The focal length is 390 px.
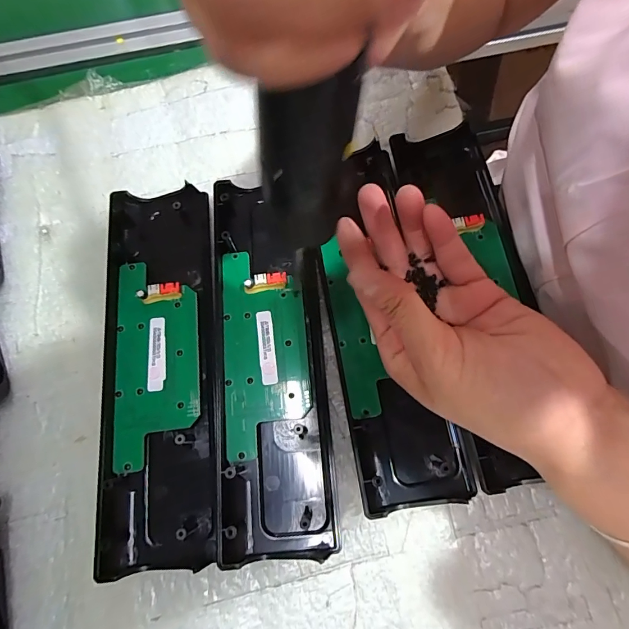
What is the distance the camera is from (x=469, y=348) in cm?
16.1

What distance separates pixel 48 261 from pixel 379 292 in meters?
0.259

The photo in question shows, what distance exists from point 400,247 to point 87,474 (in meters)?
0.237

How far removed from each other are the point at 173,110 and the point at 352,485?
12.71 inches

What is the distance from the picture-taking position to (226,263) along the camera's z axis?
276 millimetres

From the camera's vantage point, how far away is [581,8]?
0.504ft

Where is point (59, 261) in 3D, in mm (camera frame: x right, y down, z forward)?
(-190, -39, 291)

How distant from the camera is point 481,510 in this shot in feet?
0.776

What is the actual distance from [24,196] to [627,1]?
0.382 m

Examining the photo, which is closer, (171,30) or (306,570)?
(306,570)

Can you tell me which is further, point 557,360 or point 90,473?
point 90,473

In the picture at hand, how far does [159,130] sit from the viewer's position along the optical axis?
32.1 centimetres

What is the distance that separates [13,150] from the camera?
1.055 ft

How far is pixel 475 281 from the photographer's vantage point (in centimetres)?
19.5

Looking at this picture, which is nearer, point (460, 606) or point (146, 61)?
point (460, 606)

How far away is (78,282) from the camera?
0.284 m

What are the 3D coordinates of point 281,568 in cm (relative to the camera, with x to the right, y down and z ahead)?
(-1.9, 14.9, 22.9)

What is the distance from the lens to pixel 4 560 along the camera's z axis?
23.7 centimetres

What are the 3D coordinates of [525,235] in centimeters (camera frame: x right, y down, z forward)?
(14.1, -5.3, 26.1)

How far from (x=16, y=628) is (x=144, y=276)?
0.221 meters

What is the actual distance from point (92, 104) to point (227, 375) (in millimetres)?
270

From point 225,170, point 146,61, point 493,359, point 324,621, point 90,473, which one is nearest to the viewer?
point 493,359

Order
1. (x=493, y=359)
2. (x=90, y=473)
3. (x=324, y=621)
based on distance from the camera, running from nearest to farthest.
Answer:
(x=493, y=359)
(x=324, y=621)
(x=90, y=473)
